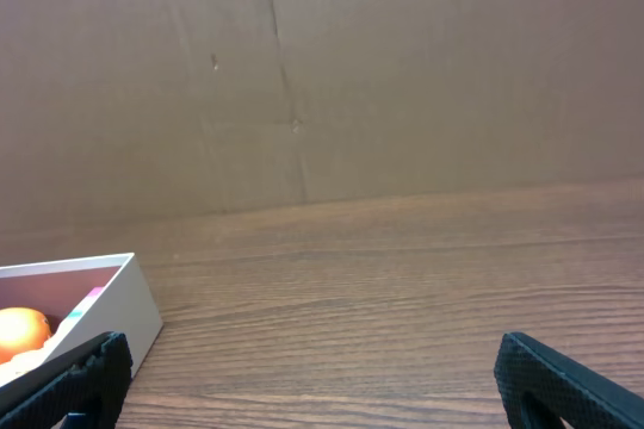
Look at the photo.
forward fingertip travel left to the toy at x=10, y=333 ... 20.2 centimeters.
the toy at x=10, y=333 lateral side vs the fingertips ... Left.
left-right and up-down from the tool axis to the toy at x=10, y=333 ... 27.7 centimeters left / 17.7 centimeters down.
